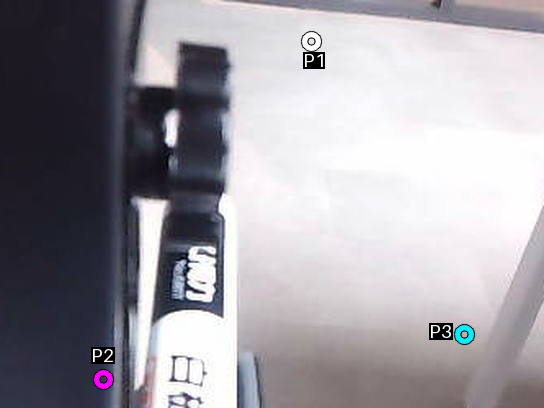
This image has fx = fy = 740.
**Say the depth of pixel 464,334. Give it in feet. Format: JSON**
{"estimate_ft": 4.7}

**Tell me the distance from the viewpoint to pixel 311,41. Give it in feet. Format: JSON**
{"estimate_ft": 8.6}

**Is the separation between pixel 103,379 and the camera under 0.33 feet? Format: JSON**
{"estimate": true}

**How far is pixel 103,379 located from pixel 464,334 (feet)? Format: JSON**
{"estimate_ft": 4.7}

